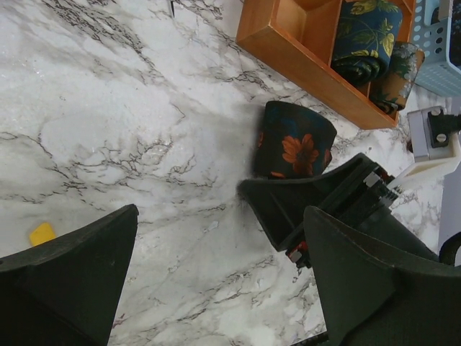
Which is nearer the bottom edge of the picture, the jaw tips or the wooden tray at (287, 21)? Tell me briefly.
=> The jaw tips are closer to the bottom edge than the wooden tray at (287, 21).
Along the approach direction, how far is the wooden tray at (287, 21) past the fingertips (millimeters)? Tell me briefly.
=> Around 253mm to go.
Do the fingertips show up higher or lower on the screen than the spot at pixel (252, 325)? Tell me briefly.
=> The fingertips are higher in the photo.
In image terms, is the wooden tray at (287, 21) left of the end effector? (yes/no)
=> no
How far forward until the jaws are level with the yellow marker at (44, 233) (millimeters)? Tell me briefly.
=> Looks like 9mm.
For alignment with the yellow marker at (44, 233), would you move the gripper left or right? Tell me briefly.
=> The answer is left.
